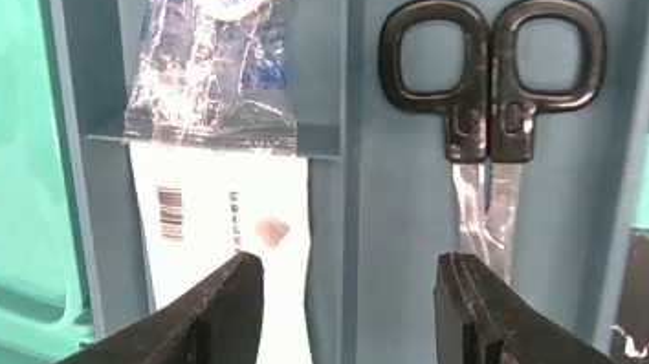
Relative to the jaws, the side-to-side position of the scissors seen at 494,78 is 3.9 centimeters to the right.
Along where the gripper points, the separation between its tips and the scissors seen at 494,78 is 6.9 centimeters.
